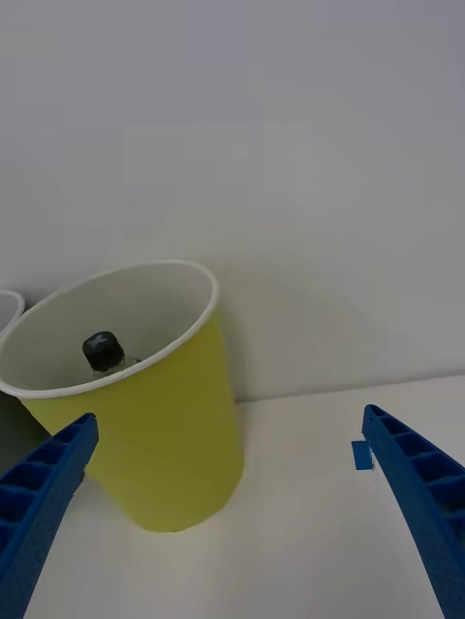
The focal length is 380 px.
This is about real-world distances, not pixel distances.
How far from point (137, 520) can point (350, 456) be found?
242 mm

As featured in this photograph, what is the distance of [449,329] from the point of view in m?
0.452

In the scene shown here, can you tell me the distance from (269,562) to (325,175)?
368 mm

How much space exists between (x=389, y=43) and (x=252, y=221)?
18.6 centimetres

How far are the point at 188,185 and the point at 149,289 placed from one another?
0.406 feet

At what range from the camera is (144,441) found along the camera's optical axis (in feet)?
1.012

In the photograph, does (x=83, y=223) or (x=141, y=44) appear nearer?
(x=141, y=44)

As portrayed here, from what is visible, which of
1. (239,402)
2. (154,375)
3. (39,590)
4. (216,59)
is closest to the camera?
(154,375)

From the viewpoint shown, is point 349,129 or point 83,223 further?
point 83,223

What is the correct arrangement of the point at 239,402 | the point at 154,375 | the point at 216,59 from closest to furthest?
the point at 154,375, the point at 216,59, the point at 239,402

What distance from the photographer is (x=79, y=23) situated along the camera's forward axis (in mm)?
318

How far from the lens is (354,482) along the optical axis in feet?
1.309

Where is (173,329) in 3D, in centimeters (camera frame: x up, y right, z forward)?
(-2.0, -6.3, 44.3)

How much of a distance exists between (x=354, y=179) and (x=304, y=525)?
34.1cm

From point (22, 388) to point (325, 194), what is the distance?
1.071 feet

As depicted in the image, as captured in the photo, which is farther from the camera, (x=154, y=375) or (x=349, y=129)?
(x=349, y=129)

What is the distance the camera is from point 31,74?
0.341 metres

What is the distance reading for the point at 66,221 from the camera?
406 mm

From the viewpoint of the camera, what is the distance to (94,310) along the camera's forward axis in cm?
42.9

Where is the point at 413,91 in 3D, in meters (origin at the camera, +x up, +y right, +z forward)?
(0.189, 0.157, 0.320)

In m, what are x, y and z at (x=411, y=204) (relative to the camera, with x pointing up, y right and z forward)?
(0.106, 0.180, 0.372)

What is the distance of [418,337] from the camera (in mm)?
461

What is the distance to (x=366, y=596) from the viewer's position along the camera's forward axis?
12.26 inches
